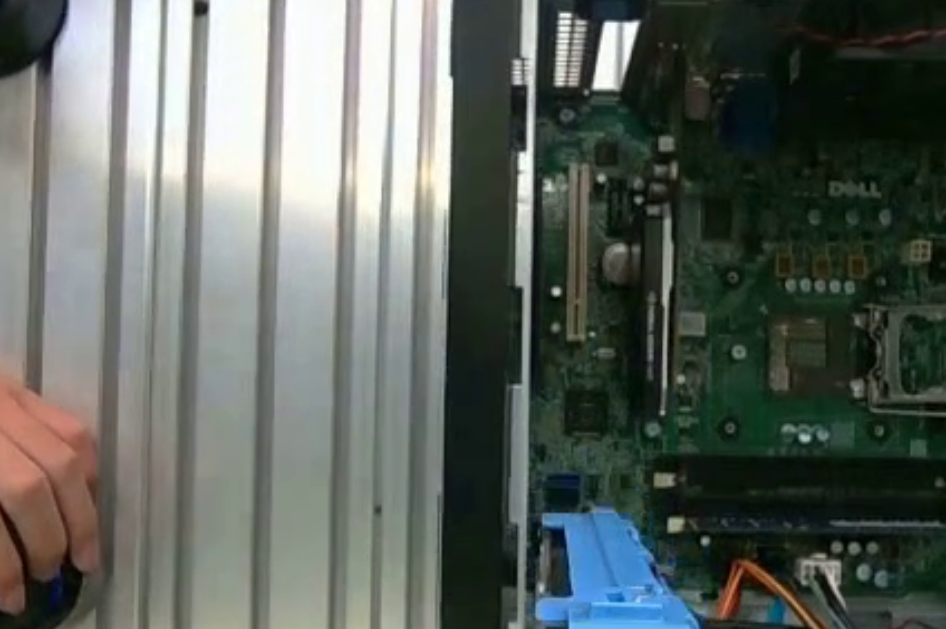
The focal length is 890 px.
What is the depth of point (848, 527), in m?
0.424
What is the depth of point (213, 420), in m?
0.453
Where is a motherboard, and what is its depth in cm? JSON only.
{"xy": [766, 357], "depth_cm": 43.8}
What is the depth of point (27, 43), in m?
0.450
